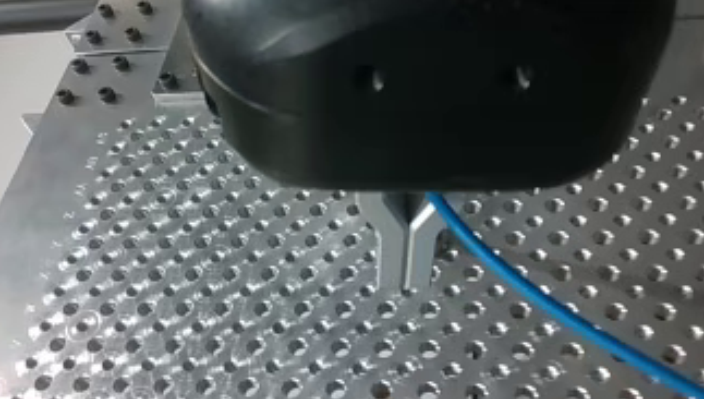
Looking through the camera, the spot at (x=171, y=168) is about 38.7 cm away.
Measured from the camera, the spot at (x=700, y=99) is 35.9 cm away.
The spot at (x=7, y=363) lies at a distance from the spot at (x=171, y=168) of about 13.4 cm.
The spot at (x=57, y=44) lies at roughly 169.7 cm from the camera.
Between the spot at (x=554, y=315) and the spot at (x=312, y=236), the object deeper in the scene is the spot at (x=312, y=236).
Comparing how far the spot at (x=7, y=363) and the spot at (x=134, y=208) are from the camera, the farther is the spot at (x=134, y=208).
